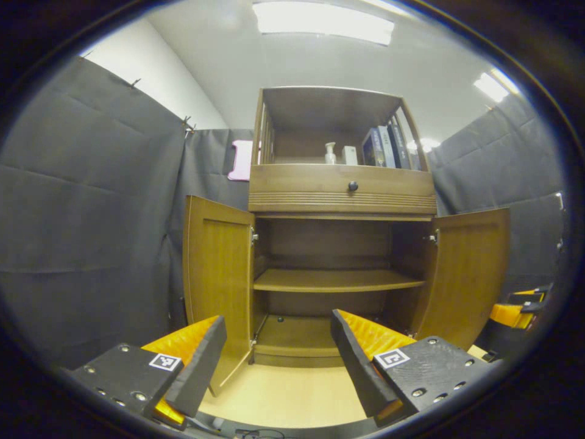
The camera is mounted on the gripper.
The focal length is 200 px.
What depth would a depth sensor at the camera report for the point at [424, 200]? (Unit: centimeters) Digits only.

53.7

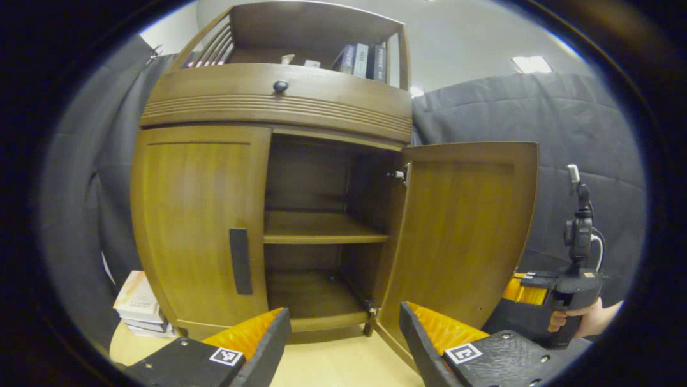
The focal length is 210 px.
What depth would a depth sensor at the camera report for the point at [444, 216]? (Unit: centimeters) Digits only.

34.8

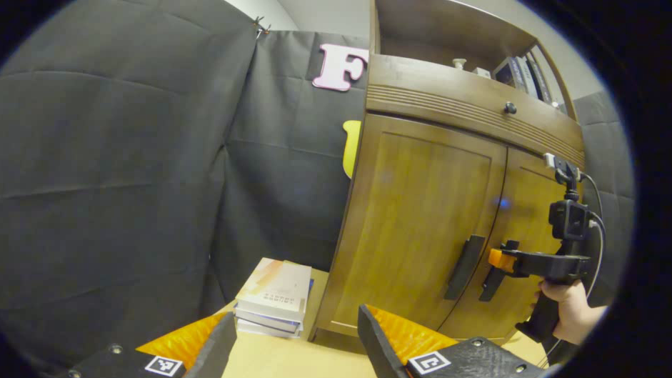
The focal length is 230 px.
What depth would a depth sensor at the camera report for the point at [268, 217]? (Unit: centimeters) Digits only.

107.4

